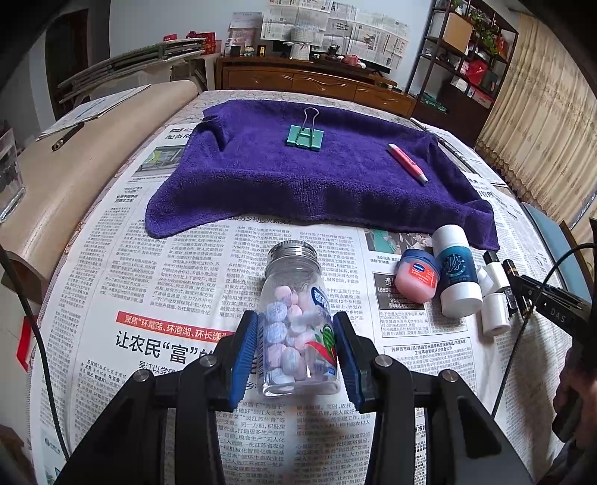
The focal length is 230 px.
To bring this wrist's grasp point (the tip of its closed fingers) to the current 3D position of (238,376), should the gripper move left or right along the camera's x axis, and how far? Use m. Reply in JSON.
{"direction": "left", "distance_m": 0.019}

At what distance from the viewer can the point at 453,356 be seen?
0.13m

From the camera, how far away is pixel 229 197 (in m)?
0.17

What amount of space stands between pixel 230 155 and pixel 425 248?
0.730 ft

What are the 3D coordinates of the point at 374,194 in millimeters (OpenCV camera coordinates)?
(63, -51, 169)

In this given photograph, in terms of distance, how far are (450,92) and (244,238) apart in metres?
2.82

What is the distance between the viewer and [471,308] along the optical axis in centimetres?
13.2

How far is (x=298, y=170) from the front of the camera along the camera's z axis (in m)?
0.22

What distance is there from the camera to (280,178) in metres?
0.16

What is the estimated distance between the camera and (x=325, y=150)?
0.26 m

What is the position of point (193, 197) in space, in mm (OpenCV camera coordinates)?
(-78, -48, 160)

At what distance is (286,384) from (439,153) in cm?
36.5

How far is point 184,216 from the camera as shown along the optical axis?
16.5 cm

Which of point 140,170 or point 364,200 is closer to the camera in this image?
point 364,200

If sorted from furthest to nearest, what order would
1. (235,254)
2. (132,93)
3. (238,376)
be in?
(132,93) > (235,254) > (238,376)

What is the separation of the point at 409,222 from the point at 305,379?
166mm

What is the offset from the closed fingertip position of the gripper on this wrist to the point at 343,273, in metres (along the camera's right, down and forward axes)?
(0.035, -0.025, 0.030)

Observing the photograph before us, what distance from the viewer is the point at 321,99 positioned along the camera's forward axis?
0.43 m

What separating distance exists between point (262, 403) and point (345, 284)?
3.72 inches

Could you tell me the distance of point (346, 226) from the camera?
0.19 metres

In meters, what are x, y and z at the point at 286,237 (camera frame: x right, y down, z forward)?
(-0.006, -0.017, 0.173)

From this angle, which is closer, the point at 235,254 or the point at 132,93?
the point at 235,254

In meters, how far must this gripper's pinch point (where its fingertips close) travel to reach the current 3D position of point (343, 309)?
0.04

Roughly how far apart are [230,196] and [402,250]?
5.83 inches

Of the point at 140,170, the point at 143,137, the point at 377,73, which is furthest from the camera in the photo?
the point at 377,73

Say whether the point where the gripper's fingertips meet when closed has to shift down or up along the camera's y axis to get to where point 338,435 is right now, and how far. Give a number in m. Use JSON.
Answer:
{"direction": "down", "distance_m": 0.063}

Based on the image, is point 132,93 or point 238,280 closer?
point 238,280
